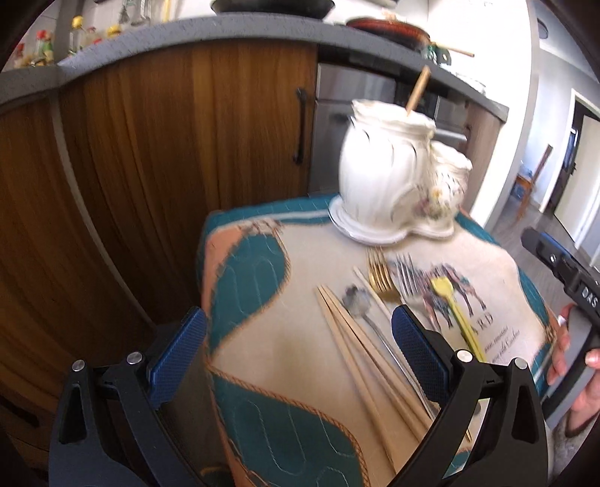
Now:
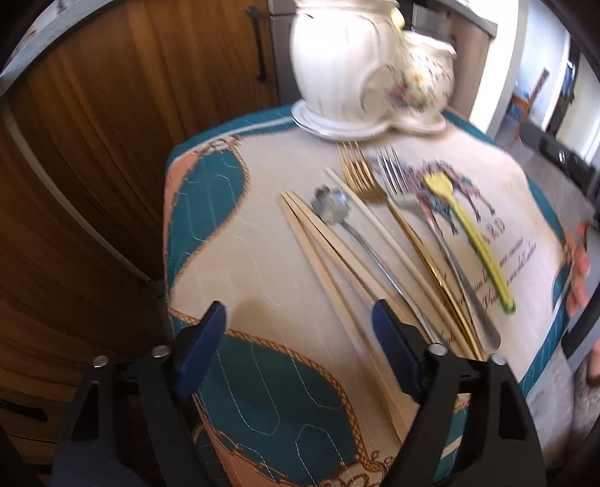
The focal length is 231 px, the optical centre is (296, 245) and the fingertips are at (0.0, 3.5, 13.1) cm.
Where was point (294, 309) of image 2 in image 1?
[323, 381]
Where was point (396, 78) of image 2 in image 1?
[422, 195]
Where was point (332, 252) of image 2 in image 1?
[355, 340]
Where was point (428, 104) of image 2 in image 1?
[443, 215]
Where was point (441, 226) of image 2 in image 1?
[439, 321]
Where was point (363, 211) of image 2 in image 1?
[381, 307]
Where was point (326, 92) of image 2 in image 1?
[365, 203]
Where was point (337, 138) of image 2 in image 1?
[365, 241]
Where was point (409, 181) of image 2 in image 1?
[418, 283]
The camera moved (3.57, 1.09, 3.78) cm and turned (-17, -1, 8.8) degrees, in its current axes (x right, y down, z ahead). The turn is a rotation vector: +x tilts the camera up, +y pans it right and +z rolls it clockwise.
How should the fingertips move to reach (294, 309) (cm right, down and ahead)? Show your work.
Match in image 1: (323, 381)
Lens distortion: too large to triangulate
Estimated depth ≈ 13.0 cm
Right of the camera = (x - centre x) * depth / focal length = (294 - 296) * 13.0 / 231 = -0.1 cm
Down from the camera = (y - centre y) * depth / focal length = (309 - 245) * 13.0 / 231 = 3.6 cm
Offset = (right, down, depth) - fingertips = (-0.1, 3.6, 13.0) - (0.0, 3.5, 13.1) = (-0.1, 0.1, -0.1) cm
Would the fingertips close on that exact spot? yes
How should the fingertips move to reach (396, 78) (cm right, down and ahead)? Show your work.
Match in image 1: (422, 195)
Lens distortion: too large to triangulate
Estimated depth ≈ 14.4 cm
Right of the camera ≈ 8.5 cm
Down from the camera ≈ -14.2 cm
Offset = (right, down, depth) - fingertips = (8.5, -14.2, 14.4) - (0.0, 3.5, 13.1) = (8.5, -17.7, 1.3) cm
Would the fingertips close on that exact spot? no
